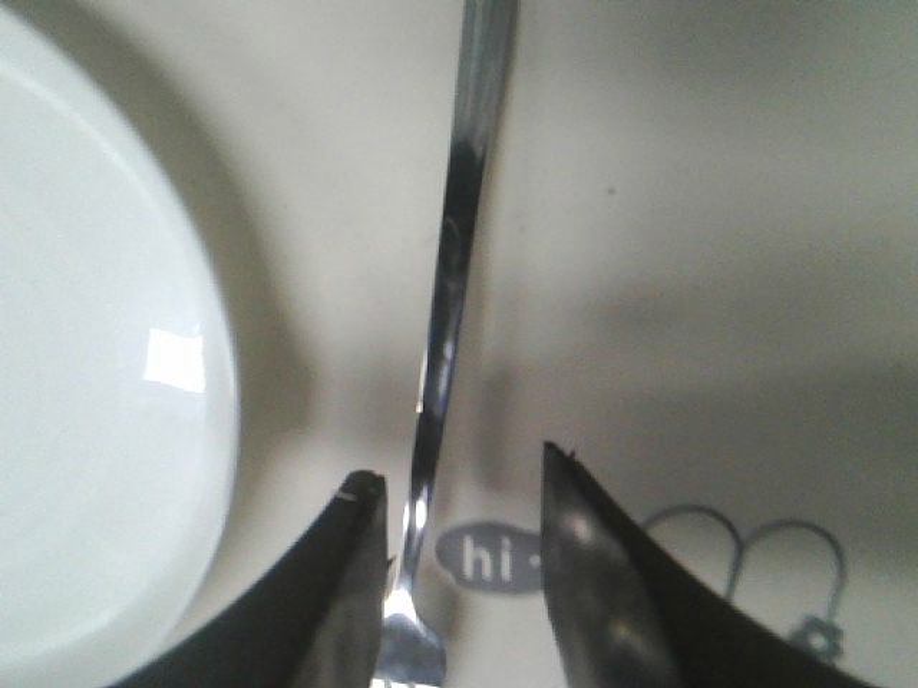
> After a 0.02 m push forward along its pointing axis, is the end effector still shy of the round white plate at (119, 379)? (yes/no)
yes
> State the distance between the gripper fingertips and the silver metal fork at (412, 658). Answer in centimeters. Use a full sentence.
The gap from the gripper tips to the silver metal fork at (412, 658) is around 6.2 cm.
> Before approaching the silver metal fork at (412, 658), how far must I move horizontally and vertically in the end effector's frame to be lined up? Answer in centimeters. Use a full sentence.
In the end effector's frame, pointing the fingers straight at the silver metal fork at (412, 658) calls for a shift of 1.3 cm left and 5.5 cm down.
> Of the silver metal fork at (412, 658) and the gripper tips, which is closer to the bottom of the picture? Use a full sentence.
The silver metal fork at (412, 658) is closer to the bottom edge than the gripper tips.
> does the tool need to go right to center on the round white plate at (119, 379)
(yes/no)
no
